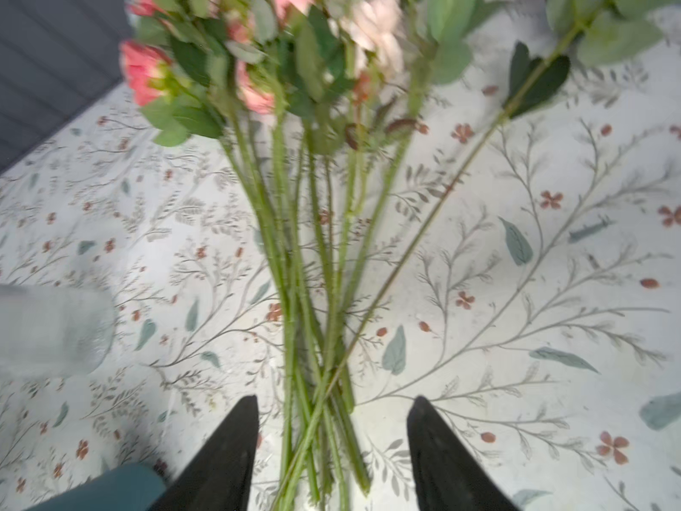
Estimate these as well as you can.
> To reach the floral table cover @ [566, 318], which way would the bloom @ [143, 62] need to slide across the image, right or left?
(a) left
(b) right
(b)
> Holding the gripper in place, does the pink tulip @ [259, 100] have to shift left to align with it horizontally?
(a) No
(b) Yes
(a)
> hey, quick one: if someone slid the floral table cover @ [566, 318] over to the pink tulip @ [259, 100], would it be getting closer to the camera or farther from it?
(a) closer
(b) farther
(b)
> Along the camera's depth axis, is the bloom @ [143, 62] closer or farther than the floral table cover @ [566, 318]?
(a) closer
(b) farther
(b)
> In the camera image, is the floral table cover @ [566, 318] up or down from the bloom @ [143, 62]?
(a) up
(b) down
(b)
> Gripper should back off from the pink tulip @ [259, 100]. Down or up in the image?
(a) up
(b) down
(b)
